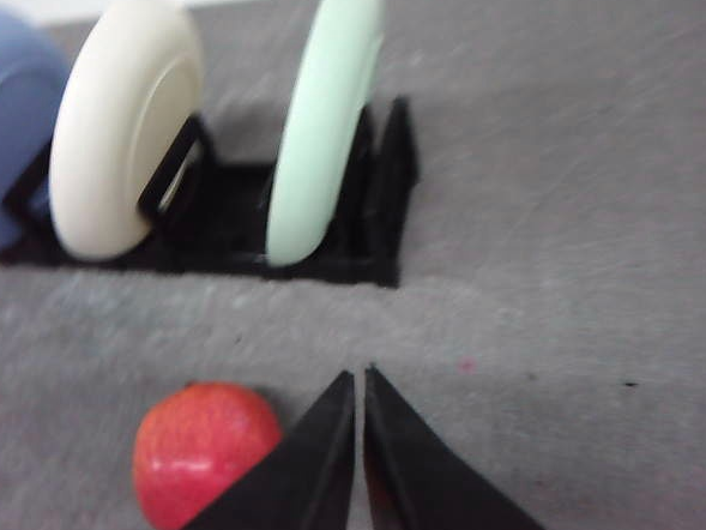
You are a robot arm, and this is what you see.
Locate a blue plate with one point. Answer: [1, 128]
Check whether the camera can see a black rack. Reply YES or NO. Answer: YES
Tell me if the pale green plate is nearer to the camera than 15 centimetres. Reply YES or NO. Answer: NO
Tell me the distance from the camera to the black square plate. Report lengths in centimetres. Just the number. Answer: black square plate not found
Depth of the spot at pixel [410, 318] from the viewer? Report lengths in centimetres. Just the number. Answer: 37
